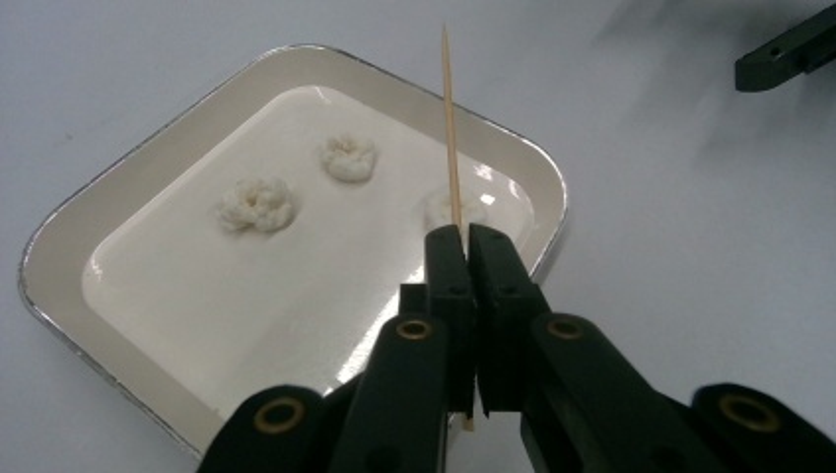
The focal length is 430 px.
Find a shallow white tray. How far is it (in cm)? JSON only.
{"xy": [208, 314], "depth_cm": 14.9}
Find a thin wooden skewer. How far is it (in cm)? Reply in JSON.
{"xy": [444, 44], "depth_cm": 22.4}
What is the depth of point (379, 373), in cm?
6.1
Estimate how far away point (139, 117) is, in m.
0.20
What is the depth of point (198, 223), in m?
0.17
